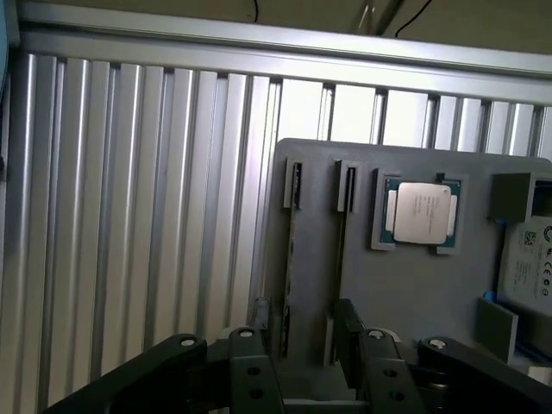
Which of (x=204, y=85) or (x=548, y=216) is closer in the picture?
(x=548, y=216)

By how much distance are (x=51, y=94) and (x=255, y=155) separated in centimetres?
16.0

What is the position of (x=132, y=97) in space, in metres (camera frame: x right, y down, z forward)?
(-0.107, -0.085, 0.252)

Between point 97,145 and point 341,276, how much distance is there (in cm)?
20.5

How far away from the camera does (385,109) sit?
0.255m

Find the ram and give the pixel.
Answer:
[289,260]

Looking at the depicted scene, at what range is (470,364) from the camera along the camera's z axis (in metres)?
0.089

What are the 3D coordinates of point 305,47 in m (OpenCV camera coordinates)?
(0.022, -0.120, 0.249)

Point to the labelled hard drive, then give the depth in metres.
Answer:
[528, 276], 0.219 metres

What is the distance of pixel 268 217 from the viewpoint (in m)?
0.255

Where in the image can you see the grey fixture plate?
[414,294]

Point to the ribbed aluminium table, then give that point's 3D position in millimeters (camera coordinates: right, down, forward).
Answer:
[130, 216], at (-110, 4, 258)

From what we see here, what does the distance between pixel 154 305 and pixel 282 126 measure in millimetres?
168

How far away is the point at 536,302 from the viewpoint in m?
0.211

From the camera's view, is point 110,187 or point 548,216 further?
point 110,187

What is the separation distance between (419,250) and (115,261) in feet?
0.754

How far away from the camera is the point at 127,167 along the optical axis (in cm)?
25.5

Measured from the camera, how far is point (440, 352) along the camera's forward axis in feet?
0.316

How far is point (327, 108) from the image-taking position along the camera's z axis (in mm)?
256

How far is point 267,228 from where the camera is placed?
25.5 centimetres

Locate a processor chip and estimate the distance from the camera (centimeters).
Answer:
[420,213], 23.6 centimeters
